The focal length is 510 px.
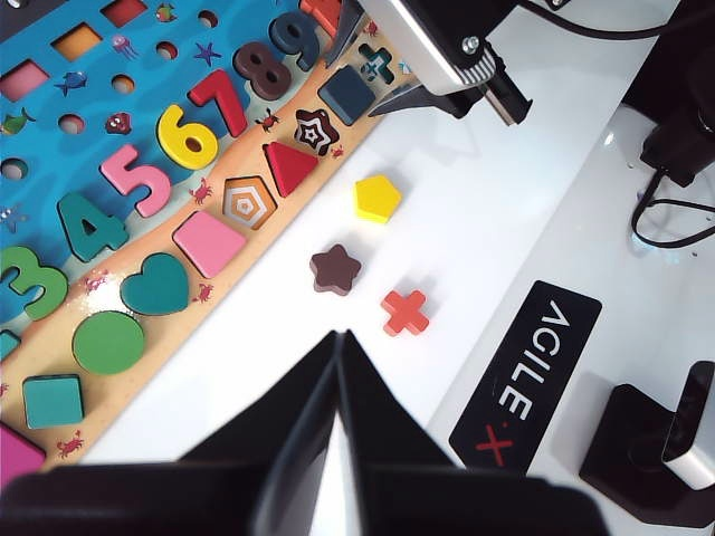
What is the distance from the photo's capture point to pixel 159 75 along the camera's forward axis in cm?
38.5

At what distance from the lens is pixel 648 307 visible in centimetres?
52.4

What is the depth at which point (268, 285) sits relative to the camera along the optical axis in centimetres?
38.9

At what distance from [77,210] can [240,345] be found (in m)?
0.141

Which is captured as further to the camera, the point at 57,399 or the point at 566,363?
the point at 566,363

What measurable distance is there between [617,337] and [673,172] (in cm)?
22.6

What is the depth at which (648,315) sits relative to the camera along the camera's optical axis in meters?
0.520

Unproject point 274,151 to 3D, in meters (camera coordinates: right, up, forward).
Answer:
(-0.073, 0.094, 0.402)

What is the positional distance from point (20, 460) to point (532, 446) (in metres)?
0.379

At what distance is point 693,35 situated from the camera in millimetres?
594

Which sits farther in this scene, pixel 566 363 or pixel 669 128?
pixel 669 128

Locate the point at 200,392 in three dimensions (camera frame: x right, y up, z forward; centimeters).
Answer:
(-11.6, -8.6, 35.4)

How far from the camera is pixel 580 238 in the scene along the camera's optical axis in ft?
1.727

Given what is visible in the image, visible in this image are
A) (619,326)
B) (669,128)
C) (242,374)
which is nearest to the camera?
(242,374)

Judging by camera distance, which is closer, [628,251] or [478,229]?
[478,229]

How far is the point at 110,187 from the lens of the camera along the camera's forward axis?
0.353 m

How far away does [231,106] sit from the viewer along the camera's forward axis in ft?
1.306

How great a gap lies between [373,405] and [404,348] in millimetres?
331

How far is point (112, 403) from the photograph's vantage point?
33.2 cm

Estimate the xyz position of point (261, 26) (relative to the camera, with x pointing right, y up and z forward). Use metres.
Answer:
(-0.089, 0.207, 0.433)

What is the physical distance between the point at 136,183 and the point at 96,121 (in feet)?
0.177

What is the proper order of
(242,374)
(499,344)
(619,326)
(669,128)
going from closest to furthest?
(242,374) < (499,344) < (619,326) < (669,128)

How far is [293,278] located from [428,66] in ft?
0.691
